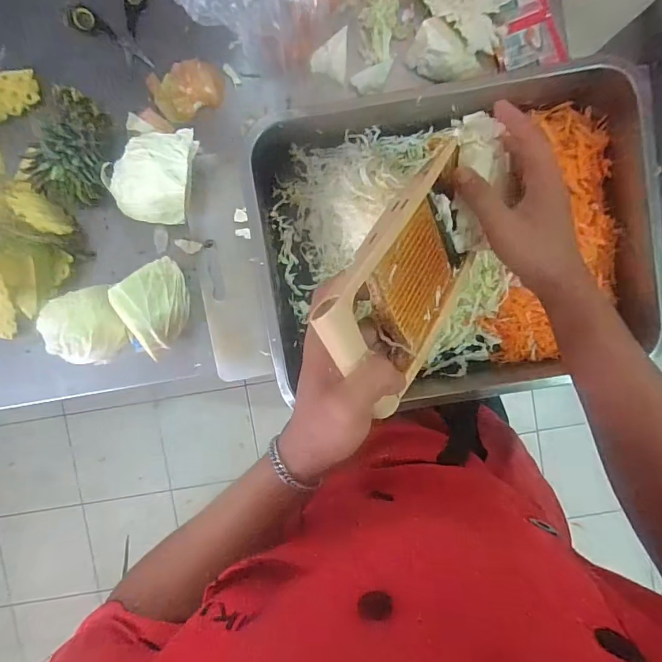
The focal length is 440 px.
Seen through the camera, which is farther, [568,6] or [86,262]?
[568,6]

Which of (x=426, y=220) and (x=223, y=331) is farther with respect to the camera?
(x=223, y=331)

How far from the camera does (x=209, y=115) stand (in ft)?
1.762

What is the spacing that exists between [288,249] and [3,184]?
35.7cm

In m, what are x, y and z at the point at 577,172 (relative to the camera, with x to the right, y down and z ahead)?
(0.281, -0.181, 0.528)

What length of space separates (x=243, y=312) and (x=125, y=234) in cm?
17.6

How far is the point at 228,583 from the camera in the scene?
11.72 inches

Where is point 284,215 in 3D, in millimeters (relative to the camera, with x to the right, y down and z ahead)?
(-58, -140, 537)

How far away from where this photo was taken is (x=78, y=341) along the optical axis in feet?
1.678

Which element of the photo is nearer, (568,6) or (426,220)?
(426,220)

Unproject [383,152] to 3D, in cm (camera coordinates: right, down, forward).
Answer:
(6.0, -21.1, 52.9)

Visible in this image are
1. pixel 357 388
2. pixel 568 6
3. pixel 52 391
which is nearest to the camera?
pixel 357 388

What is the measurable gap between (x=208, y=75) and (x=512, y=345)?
1.635ft

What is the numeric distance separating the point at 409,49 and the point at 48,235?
1.616 ft

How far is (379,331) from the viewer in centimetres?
34.8

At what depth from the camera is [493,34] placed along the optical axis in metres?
0.544

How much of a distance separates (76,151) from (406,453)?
19.04 inches

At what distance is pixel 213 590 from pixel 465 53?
2.012ft

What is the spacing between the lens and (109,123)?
19.73 inches

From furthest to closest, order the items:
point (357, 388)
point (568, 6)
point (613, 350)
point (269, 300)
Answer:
point (568, 6) → point (269, 300) → point (613, 350) → point (357, 388)

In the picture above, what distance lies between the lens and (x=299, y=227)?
539mm

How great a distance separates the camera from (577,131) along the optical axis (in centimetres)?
52.9

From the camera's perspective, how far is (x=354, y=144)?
52.8 cm
